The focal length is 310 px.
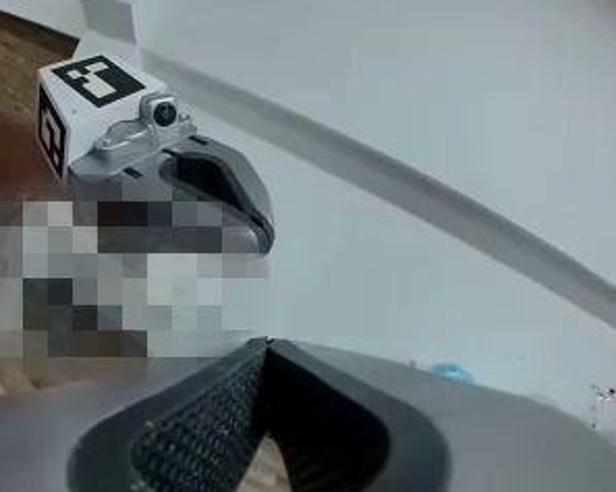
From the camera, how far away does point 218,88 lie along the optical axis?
1330 millimetres

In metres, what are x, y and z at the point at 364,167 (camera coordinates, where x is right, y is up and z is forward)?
(0.246, 0.335, 1.330)

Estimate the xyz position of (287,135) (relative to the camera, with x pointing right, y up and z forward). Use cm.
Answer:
(-8.7, 48.6, 133.7)

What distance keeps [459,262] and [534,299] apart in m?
0.43

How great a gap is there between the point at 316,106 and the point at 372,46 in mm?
340

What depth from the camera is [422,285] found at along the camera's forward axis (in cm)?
137.2

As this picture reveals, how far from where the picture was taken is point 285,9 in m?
1.10

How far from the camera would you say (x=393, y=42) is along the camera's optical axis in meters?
1.09

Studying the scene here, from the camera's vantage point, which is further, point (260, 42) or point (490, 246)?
point (490, 246)

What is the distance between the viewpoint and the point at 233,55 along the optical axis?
1.15 m

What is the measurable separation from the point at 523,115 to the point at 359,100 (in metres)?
0.67

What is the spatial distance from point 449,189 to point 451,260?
0.33m

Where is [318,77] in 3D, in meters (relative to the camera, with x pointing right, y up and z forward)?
(0.053, 0.659, 1.137)

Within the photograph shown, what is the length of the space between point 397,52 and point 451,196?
24.58 inches

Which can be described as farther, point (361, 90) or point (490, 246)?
point (490, 246)

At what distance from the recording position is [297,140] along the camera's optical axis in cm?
133.6

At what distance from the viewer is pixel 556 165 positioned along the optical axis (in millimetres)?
1105

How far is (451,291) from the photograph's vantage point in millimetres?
1365

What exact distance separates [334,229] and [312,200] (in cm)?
16.1

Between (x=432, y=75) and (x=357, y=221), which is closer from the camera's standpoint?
(x=432, y=75)

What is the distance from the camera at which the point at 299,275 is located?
1412 mm
